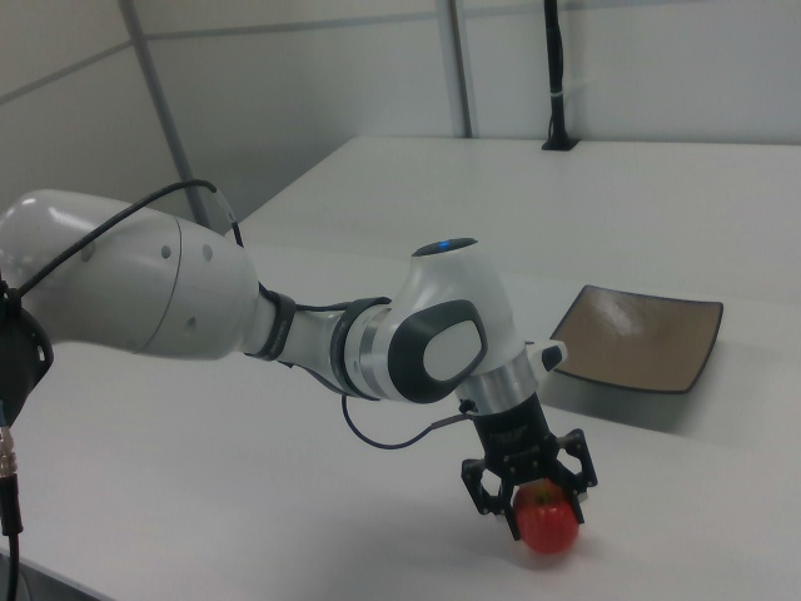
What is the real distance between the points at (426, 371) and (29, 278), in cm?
33.4
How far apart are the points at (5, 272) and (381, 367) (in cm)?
31.9
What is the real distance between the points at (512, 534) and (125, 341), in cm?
50.7
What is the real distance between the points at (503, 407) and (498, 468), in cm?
9.6
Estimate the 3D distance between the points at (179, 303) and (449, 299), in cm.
27.0
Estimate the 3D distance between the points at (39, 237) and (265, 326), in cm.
25.0
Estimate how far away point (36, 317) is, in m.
0.502
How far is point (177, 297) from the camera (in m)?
0.538
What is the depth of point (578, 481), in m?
0.828
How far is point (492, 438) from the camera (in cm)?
79.3
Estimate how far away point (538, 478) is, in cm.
82.8
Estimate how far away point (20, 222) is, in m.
0.503
